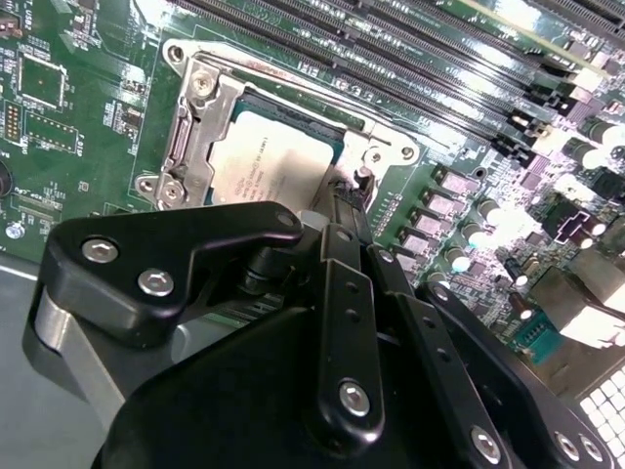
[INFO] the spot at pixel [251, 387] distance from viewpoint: 0.066 meters
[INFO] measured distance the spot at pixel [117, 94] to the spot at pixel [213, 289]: 0.094 meters
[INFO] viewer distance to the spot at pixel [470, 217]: 0.168 meters
